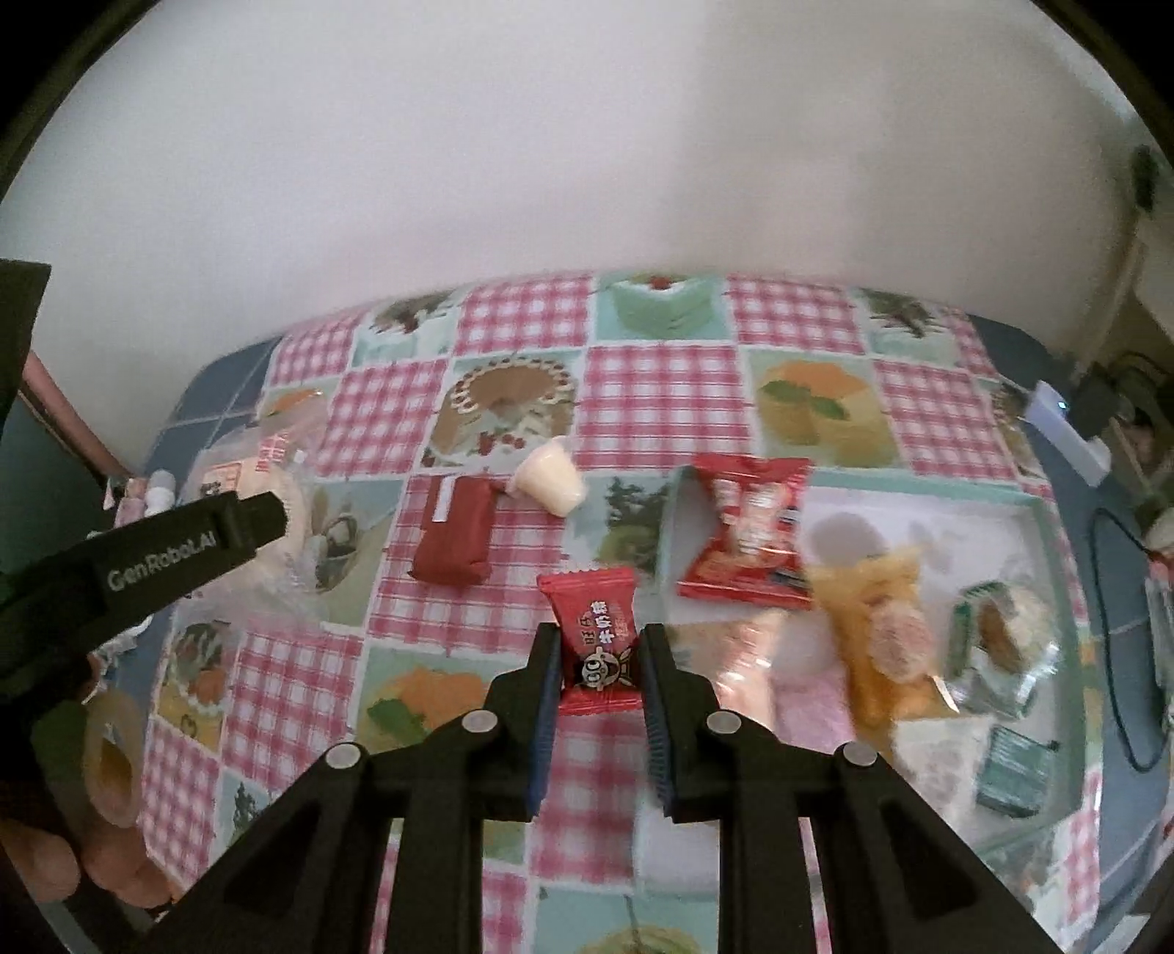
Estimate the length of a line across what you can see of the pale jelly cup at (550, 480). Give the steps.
True span ≈ 4.1 cm
Edge pixels: (527, 457), (577, 507)
Span in the image = √((577 − 527)² + (507 − 457)²) = 71 px
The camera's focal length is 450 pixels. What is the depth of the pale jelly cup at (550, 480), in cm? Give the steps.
Distance from the camera = focal length × true span ÷ span in the image = 450 × 4.1 ÷ 71 = 26.0 cm
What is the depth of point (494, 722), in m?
0.073
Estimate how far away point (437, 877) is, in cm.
3.9
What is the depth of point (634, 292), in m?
0.365
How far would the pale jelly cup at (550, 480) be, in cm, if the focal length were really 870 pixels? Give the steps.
Distance from the camera = focal length × true span ÷ span in the image = 870 × 4.1 ÷ 71 = 50.2 cm
